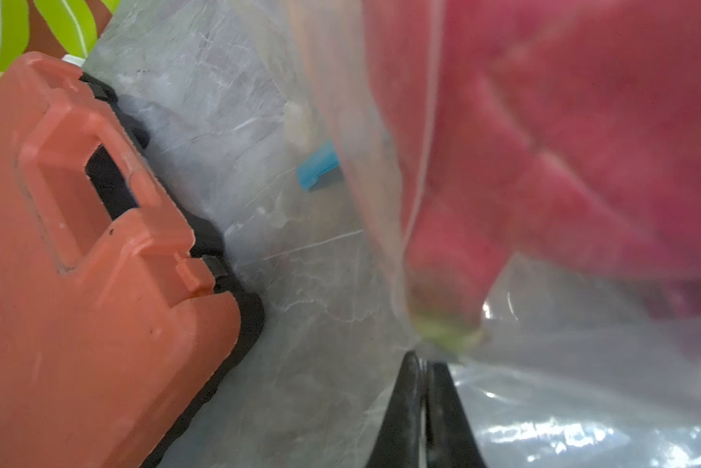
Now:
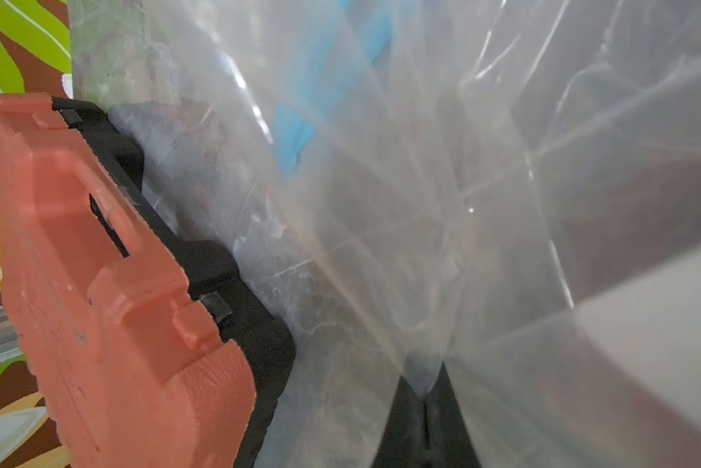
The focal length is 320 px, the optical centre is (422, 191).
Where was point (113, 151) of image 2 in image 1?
[132, 129]
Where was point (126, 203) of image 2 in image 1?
[148, 169]
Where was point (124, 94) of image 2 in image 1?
[149, 89]
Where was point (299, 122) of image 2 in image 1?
[328, 148]
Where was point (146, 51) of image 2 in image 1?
[196, 67]
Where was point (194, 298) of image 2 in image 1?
[196, 255]
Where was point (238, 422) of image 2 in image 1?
[213, 363]
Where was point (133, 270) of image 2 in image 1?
[156, 218]
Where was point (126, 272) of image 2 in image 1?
[151, 218]
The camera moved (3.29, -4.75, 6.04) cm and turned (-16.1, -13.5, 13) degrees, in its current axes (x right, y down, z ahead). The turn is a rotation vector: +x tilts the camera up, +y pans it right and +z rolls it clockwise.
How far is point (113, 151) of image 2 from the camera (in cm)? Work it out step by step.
Same point in image 1: (132, 129)
Lens distortion: small
Without the rotation = (132, 129) rotated by (16.1, 13.5, -13) degrees = (219, 102)
Disparity in x = 219 − 113 = 106 px
Pixels from centre = 219 − 422 = -203 px
Depth = (focal length × move right − pixels from centre × move ahead) / disparity = (320 × 3.29 − (-203) × 6.04) / 106 = (1052.8 − (-1226.12)) / 106 = 2278.92 / 106 = 21.5 cm
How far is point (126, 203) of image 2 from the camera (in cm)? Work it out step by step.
Same point in image 1: (148, 169)
Lens distortion: small
Without the rotation = (148, 169) rotated by (16.1, 13.5, -13) degrees = (245, 134)
Disparity in x = 245 − 126 = 119 px
Pixels from centre = 245 − 422 = -177 px
Depth = (focal length × move right − pixels from centre × move ahead) / disparity = (320 × 3.29 − (-177) × 6.04) / 119 = (1052.8 − (-1069.08)) / 119 = 2121.88 / 119 = 17.8 cm
